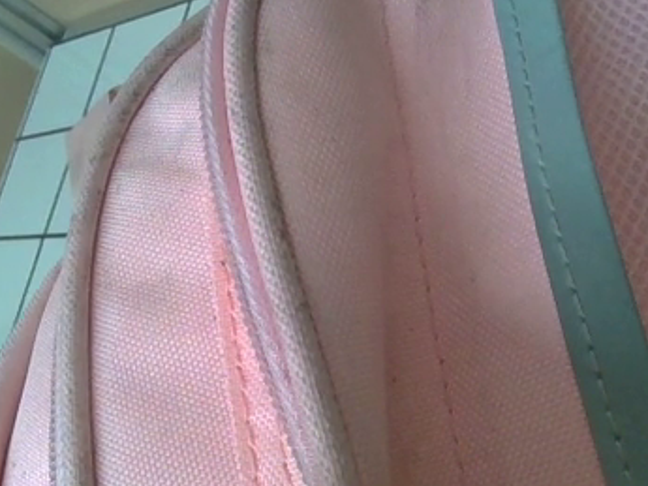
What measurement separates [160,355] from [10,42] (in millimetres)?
718

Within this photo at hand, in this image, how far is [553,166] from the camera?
12.8 cm

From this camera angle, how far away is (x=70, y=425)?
12.0 cm

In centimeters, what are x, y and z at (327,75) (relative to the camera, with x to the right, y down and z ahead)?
(0.1, -2.6, 12.2)

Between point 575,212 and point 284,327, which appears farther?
point 575,212

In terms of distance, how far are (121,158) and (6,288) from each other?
0.527 meters

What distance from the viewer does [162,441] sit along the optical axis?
11.8cm

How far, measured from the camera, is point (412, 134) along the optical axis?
137mm

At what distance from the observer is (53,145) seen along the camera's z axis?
0.663 m

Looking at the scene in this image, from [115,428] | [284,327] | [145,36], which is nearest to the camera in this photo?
[284,327]

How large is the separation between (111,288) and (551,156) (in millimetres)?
81

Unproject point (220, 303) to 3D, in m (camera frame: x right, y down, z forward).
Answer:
(-0.017, 0.010, 0.124)

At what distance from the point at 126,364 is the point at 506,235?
0.069 metres

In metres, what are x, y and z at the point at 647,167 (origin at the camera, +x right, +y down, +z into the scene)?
(0.056, -0.013, 0.128)

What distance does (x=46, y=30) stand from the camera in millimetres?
769

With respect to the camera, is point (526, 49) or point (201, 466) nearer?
point (201, 466)

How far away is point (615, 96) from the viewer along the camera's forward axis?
13.1 centimetres

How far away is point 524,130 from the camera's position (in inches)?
5.21

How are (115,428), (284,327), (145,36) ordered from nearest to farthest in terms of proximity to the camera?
(284,327)
(115,428)
(145,36)

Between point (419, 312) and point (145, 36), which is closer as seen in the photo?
point (419, 312)

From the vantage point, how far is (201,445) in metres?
0.116
